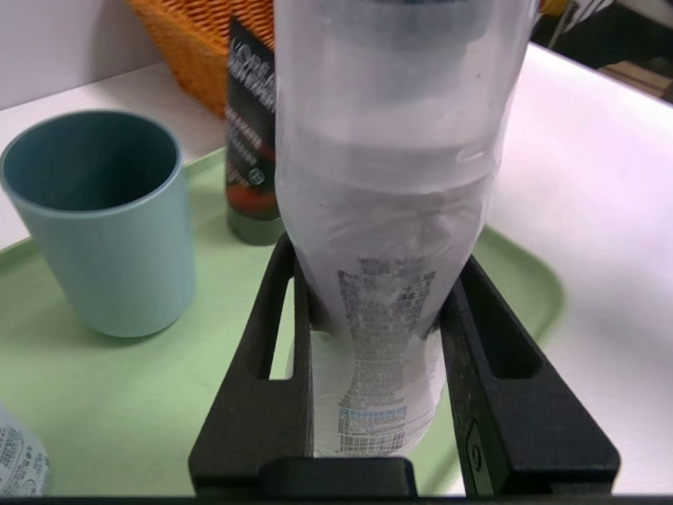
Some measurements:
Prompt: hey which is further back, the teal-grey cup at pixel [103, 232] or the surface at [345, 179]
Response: the teal-grey cup at pixel [103, 232]

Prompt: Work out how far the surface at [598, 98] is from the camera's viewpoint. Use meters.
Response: 0.536m

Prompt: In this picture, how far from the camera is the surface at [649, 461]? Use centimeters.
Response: 24.5cm

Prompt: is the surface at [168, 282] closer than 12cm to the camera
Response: nope

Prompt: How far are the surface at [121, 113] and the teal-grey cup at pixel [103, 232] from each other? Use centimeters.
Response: 6.7cm

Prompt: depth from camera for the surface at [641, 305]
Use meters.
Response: 0.322m

